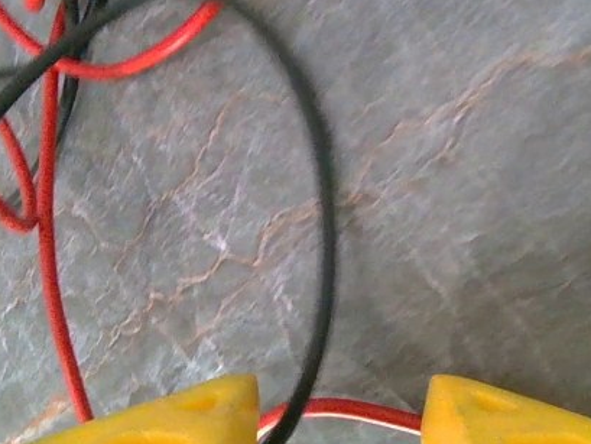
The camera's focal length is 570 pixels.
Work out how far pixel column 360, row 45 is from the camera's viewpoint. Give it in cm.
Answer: Pixel column 360, row 45 sits about 9.6 cm away.
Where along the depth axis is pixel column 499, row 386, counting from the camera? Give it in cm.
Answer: 8.9 cm, roughly.
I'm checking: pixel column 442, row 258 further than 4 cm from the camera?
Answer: Yes.
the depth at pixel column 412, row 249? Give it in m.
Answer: About 0.095 m from the camera.
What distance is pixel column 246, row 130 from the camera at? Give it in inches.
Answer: The depth is 4.4 in.
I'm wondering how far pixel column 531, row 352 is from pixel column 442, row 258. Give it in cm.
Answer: Just about 2.0 cm.
